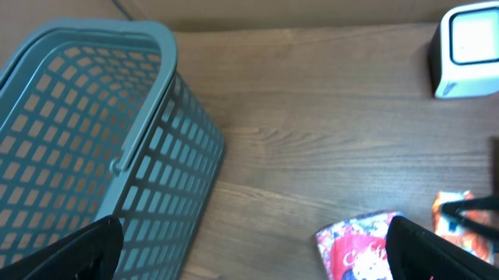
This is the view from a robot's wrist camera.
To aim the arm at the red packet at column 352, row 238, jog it 0.145 metres to the right and 0.209 metres down.
